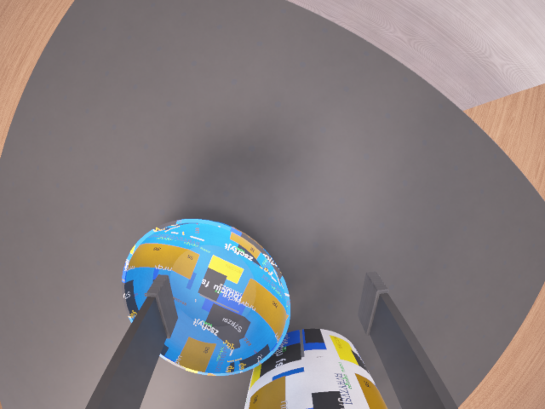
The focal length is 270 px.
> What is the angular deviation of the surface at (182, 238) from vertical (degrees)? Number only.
43
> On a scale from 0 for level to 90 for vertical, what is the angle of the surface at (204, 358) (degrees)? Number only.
63
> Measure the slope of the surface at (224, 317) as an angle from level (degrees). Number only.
0
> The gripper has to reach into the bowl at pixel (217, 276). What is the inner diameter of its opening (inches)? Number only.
4.1
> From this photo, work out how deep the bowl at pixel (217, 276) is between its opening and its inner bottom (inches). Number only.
1.2
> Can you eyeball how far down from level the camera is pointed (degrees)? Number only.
85
